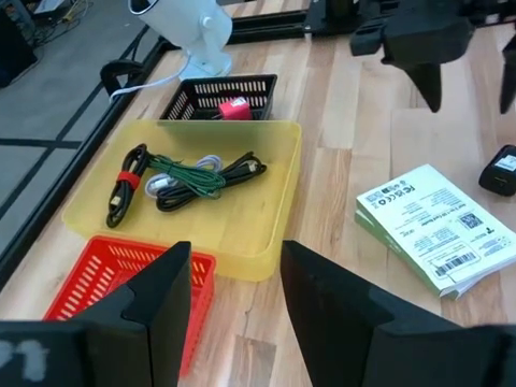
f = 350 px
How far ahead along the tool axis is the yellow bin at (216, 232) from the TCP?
281 millimeters
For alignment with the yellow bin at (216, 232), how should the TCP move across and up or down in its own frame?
left by 1 millimeter; down by 128 millimeters
